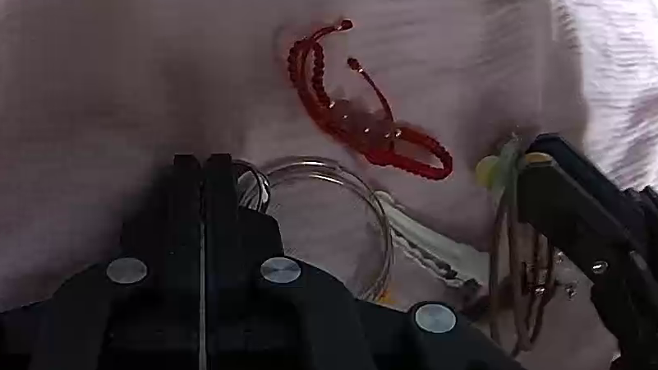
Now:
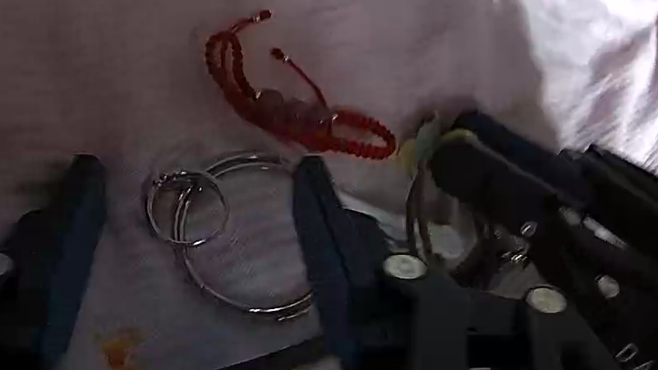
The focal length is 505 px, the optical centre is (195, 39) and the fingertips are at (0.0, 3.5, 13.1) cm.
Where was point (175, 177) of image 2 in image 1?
[243, 175]
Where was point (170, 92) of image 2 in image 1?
[248, 90]
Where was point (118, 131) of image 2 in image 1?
[196, 125]
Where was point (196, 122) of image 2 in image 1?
[270, 122]
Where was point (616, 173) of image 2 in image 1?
out of view
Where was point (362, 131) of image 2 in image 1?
[422, 150]
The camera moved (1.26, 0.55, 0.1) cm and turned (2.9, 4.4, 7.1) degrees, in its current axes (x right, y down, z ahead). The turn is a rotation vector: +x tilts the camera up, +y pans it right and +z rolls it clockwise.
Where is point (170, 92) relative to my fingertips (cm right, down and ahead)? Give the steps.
In image 1: (248, 90)
Lens distortion: small
With the camera's turn undone = (248, 90) rotated by (-2.9, -4.4, -7.1) degrees = (217, 111)
Parallax in x = 217 − 170 = 47 px
Pixels from centre = 217 − 195 = 22 px
Depth = (focal length × move right − pixels from centre × move ahead) / parallax = (505 × 1.26 − 22 × 0.1) / 47 = (636.3 − 2.2) / 47 = 634.1 / 47 = 13.5 cm
Right of the camera = (x − centre x) × depth / focal length = (170 − 195) × 13.5 / 505 = -0.7 cm
Down from the camera = (y − centre y) × depth / focal length = (92 − 39) × 13.5 / 505 = 1.4 cm
From the fingertips = (right, down, depth) − fingertips = (-0.7, 1.4, 13.5) − (0.0, 3.5, 13.1) = (-0.7, -2.1, 0.4) cm
Would the fingertips close on that exact spot? no
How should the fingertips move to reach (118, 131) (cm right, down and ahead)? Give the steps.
In image 1: (196, 125)
Lens distortion: small
With the camera's turn undone = (196, 125) rotated by (-2.9, -4.4, -7.1) degrees = (169, 153)
Parallax in x = 169 − 118 = 51 px
Pixels from centre = 169 − 195 = -26 px
Depth = (focal length × move right − pixels from centre × move ahead) / parallax = (505 × 1.26 − (-26) × 0.1) / 51 = (636.3 − (-2.6)) / 51 = 638.9 / 51 = 12.5 cm
Right of the camera = (x − centre x) × depth / focal length = (118 − 195) × 12.5 / 505 = -1.9 cm
Down from the camera = (y − centre y) × depth / focal length = (131 − 39) × 12.5 / 505 = 2.3 cm
From the fingertips = (right, down, depth) − fingertips = (-1.9, 2.3, 12.5) − (0.0, 3.5, 13.1) = (-1.9, -1.2, -0.6) cm
Would the fingertips close on that exact spot? maybe
